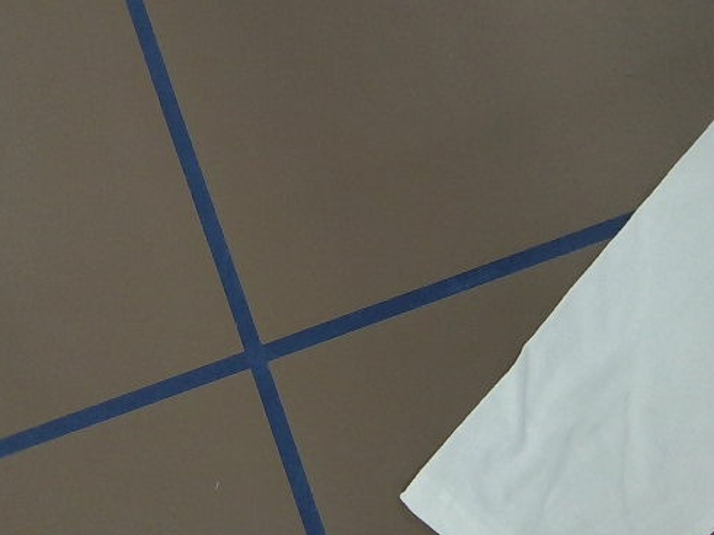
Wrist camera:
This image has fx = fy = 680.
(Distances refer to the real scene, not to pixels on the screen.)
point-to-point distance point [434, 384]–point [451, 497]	0.060m.
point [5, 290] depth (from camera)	0.373m.
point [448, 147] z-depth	0.384m.
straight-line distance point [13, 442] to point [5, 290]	0.084m.
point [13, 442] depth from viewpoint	0.364m.
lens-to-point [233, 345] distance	0.371m.
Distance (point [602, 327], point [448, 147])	0.131m.
